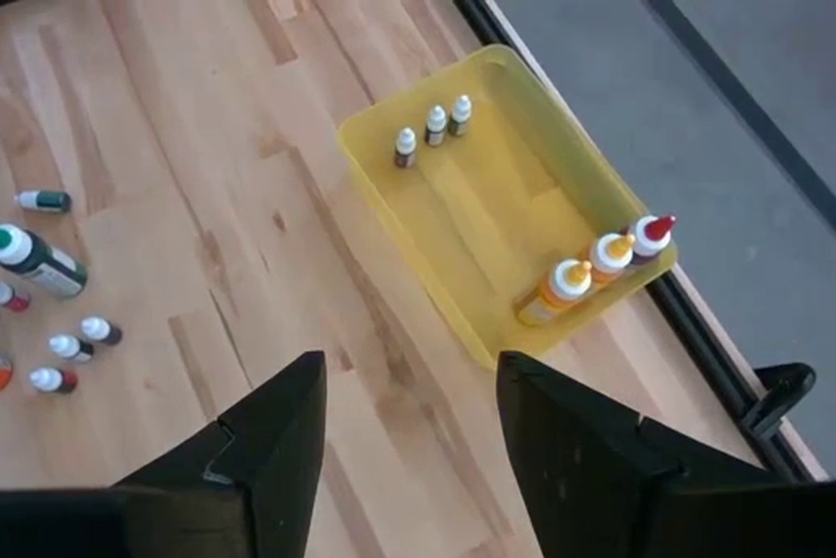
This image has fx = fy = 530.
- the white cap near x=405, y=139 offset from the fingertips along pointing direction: 15.9 in
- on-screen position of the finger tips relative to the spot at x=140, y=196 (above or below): Below
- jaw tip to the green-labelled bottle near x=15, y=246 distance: 15.6 in
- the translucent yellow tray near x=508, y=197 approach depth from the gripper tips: 16.3 in
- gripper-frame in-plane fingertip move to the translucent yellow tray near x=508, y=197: 4.7 in right, 1.7 in down
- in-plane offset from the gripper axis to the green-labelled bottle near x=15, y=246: 10.9 in left, 2.1 in down
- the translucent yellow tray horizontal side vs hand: Right
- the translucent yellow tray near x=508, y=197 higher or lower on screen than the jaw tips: Higher
